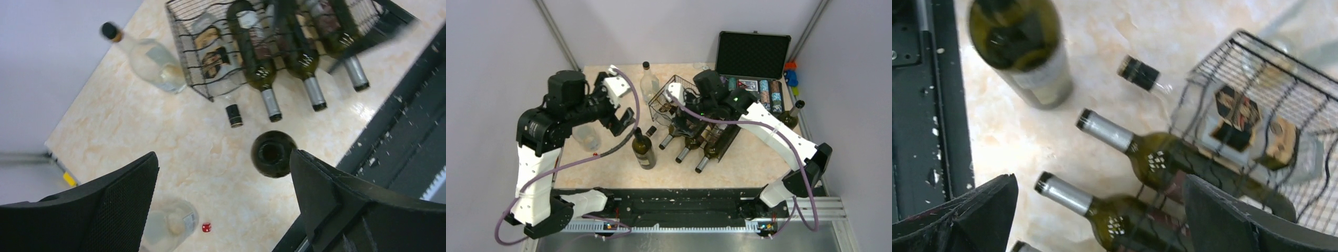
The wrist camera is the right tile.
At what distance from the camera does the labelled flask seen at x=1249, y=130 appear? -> approximately 35.1cm
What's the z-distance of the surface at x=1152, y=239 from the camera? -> approximately 32.8cm
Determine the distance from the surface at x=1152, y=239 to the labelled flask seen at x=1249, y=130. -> approximately 17.4cm
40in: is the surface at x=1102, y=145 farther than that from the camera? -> nope
